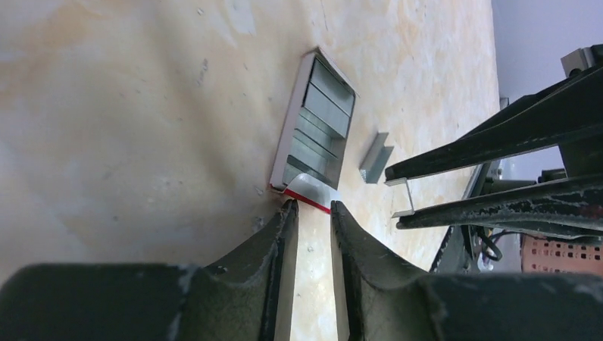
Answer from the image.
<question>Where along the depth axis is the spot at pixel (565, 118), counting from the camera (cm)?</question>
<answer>From the lens, the spot at pixel (565, 118) is about 8.7 cm away.</answer>
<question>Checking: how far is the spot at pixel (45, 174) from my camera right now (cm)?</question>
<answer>The distance between the lens and the spot at pixel (45, 174) is 8.4 cm.</answer>
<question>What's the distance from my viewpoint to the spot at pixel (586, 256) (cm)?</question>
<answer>The estimated depth of the spot at pixel (586, 256) from the camera is 71.5 cm.</answer>
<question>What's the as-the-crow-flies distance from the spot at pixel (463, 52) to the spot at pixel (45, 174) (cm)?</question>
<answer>The distance of the spot at pixel (463, 52) from the spot at pixel (45, 174) is about 42.9 cm.</answer>
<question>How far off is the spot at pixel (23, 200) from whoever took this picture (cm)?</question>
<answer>In camera coordinates, the spot at pixel (23, 200) has a depth of 8.1 cm.</answer>
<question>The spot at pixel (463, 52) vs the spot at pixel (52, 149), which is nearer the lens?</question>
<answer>Comparing the spot at pixel (463, 52) with the spot at pixel (52, 149), the nearer to the camera is the spot at pixel (52, 149).</answer>
